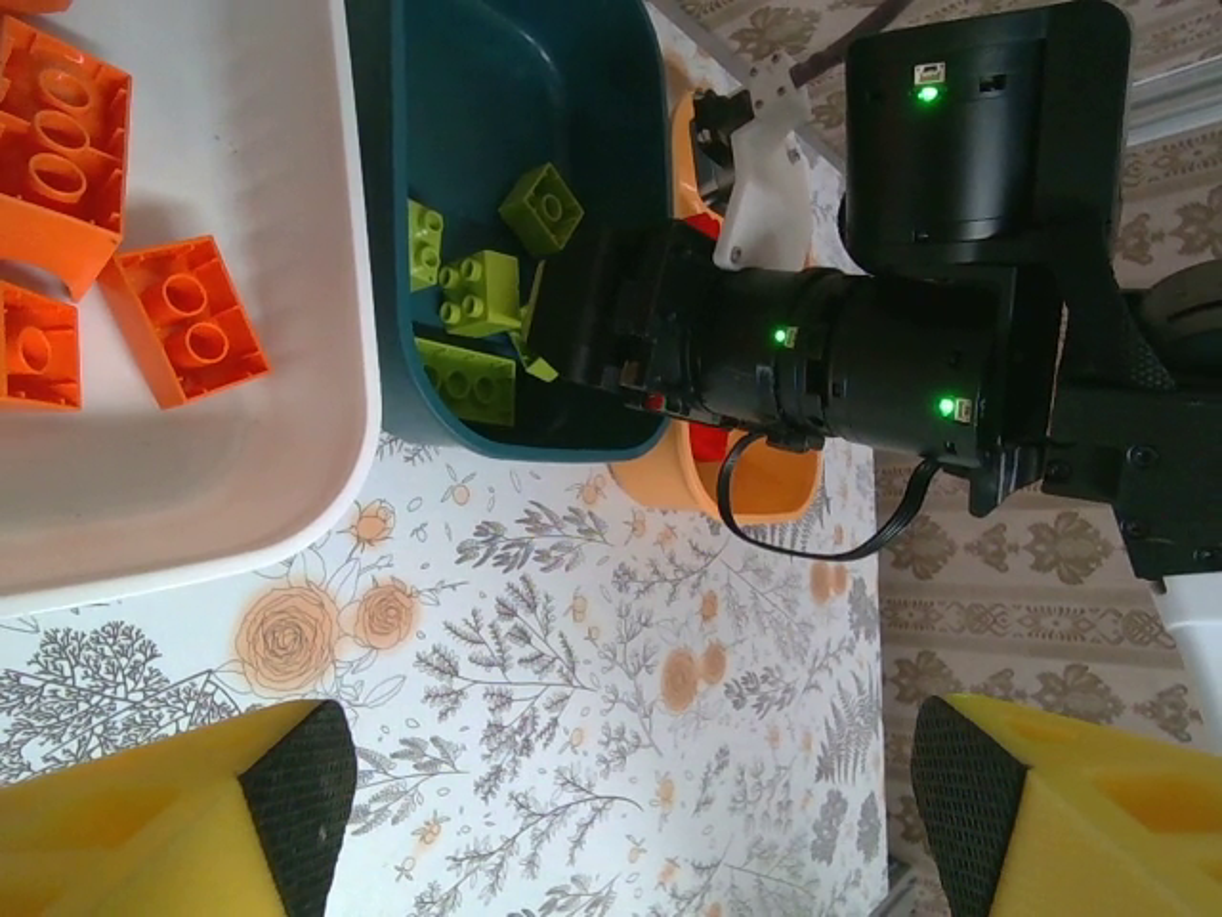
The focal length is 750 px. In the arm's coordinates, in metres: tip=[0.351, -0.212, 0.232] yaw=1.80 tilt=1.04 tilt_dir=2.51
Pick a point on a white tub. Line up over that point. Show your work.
White tub: at (287, 287)
Spot straight below the gripper: (79, 644)
Error right in the image: about 0.043 m
Error up in the image: about 0.119 m
Image right, in the arm's axes = (cos(yaw), sin(yaw)) = (cos(1.80), sin(1.80)) = (-0.227, 0.974)
Image up, in the arm's axes = (-sin(yaw), cos(yaw)) = (-0.974, -0.227)
Move = error right * image right + error up * image up = 0.043 * (-0.227, 0.974) + 0.119 * (-0.974, -0.227) = (-0.126, 0.015) m
Target = tip + move = (0.351, -0.212) + (-0.126, 0.015) = (0.225, -0.197) m
Length of the move = sqrt((-0.126)^2 + 0.015^2) = 0.127 m
Lined up before moving (within 0.02 m)? 0.127 >= 0.02, so no
